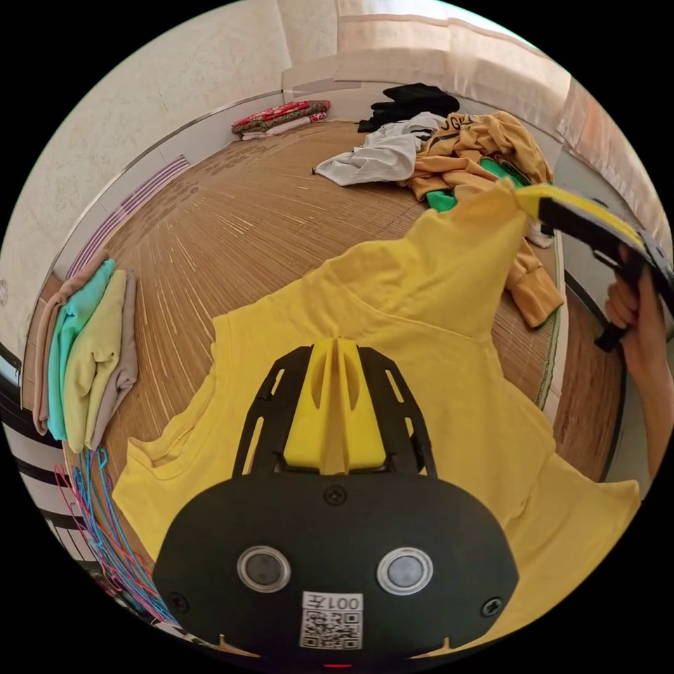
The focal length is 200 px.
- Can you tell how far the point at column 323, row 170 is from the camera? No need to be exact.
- 38 cm
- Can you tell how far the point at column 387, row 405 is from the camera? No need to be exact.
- 8 cm
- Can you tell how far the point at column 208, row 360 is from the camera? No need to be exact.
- 20 cm
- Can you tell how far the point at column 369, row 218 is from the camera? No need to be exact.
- 28 cm
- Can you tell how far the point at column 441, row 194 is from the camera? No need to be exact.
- 26 cm
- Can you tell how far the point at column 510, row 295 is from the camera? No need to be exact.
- 19 cm
